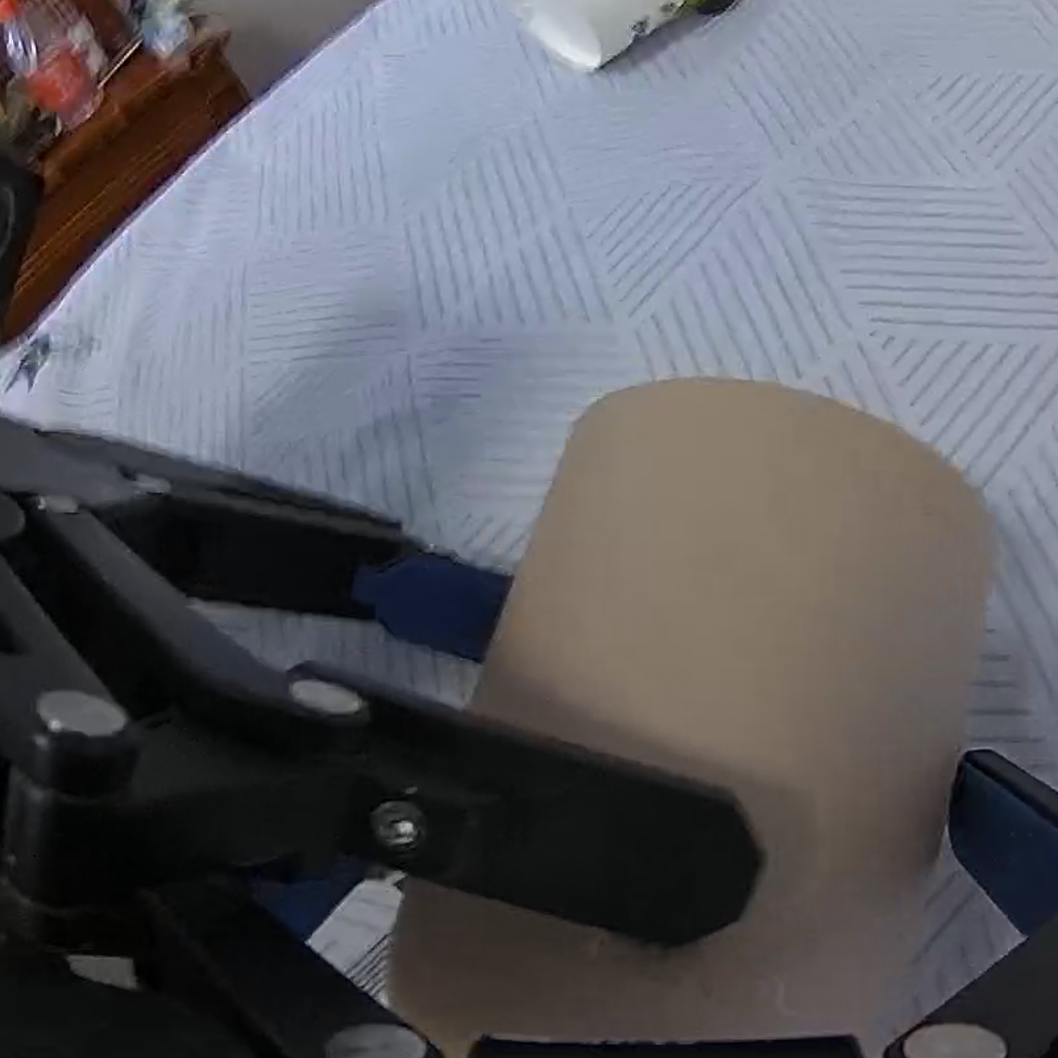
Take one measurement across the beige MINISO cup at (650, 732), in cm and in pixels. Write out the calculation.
Physical span ≈ 6.2 cm
Endpoints: (478, 688), (946, 809)
Span in pixels = √((946 − 478)² + (809 − 688)²) = 483 px
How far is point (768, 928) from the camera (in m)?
0.100
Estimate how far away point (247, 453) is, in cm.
26.4
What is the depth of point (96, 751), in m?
0.062
